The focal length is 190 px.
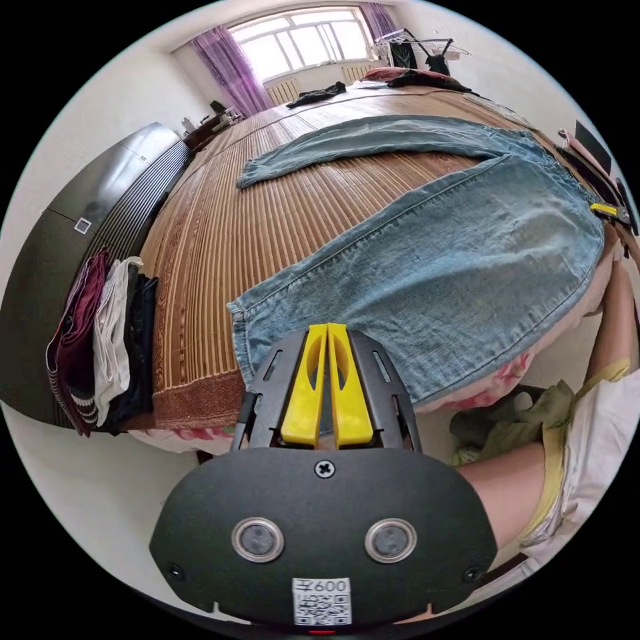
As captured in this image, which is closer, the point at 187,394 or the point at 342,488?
the point at 342,488

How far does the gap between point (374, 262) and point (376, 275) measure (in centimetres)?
2.3

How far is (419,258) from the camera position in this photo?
24.2 cm

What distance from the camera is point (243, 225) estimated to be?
38.7cm

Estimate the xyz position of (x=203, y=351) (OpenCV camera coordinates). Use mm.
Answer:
(-214, 43, 300)

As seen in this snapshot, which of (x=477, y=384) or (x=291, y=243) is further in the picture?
(x=291, y=243)

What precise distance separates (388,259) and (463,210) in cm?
18.8

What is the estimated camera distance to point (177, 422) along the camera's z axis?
273mm

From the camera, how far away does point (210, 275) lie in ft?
1.180

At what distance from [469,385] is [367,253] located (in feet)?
0.762

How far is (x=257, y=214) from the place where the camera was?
0.381m

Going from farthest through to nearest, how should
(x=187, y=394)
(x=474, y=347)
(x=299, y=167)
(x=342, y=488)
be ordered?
(x=299, y=167) > (x=187, y=394) > (x=474, y=347) > (x=342, y=488)

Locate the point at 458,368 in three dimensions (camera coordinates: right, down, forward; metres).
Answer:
(0.166, 0.050, 0.197)

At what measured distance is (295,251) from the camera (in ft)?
1.021

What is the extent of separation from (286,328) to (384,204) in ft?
0.908

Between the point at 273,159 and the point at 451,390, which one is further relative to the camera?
the point at 273,159

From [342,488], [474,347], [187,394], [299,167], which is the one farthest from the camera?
[299,167]

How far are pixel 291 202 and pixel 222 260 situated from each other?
0.198 m

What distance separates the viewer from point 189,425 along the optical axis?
0.881ft

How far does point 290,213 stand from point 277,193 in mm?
116

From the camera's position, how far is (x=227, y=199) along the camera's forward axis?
463 millimetres

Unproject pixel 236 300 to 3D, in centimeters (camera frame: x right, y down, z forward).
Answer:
(-14.3, -4.5, 29.2)

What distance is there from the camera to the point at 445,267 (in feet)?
0.737
